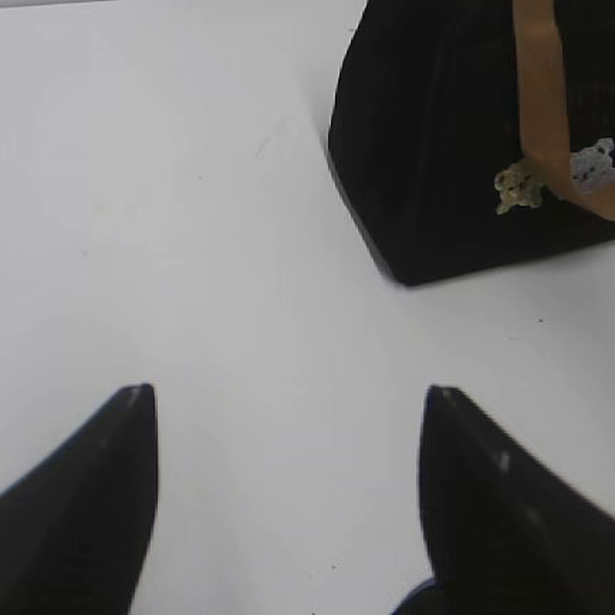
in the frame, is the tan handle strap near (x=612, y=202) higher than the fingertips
yes
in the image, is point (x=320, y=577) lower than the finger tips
yes
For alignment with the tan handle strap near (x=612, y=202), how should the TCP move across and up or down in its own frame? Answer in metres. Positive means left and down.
(-0.183, 0.038)
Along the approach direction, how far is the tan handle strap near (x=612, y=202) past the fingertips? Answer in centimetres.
27.8
